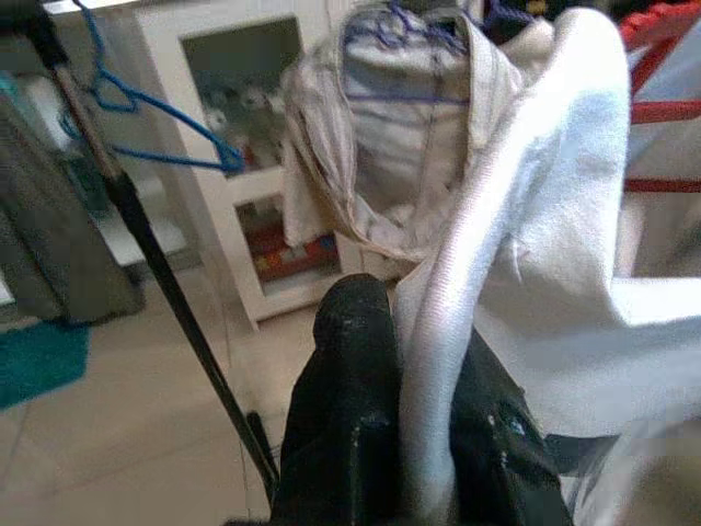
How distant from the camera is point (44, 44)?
402mm

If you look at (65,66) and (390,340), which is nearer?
(390,340)

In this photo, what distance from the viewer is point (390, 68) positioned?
56.7 cm

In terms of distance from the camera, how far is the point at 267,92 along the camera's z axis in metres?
1.076

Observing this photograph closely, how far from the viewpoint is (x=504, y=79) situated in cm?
50.7

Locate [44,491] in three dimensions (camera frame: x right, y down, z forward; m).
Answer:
(-0.670, 0.480, 0.956)

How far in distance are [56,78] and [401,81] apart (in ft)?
1.269

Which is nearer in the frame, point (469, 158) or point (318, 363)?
point (318, 363)

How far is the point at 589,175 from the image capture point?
7.7cm

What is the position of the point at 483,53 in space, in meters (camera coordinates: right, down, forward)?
(0.145, -0.243, 0.495)

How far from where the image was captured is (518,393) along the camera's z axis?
69mm

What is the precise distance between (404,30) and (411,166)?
192 millimetres

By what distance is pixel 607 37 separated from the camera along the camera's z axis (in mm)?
76

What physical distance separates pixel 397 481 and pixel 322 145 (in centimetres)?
57.2

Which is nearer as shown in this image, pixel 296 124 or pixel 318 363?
pixel 318 363

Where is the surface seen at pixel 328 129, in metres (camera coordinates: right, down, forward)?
(-0.035, -0.182, 0.581)

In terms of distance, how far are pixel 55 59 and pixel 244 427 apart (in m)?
0.612

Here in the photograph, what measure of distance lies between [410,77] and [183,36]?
51.7 cm

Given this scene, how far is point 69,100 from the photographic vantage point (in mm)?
436

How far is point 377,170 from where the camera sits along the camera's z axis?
0.697m

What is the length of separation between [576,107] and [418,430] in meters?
0.056

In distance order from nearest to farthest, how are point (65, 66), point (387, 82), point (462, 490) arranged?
point (462, 490) → point (65, 66) → point (387, 82)

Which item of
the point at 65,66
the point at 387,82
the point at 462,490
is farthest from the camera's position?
the point at 387,82
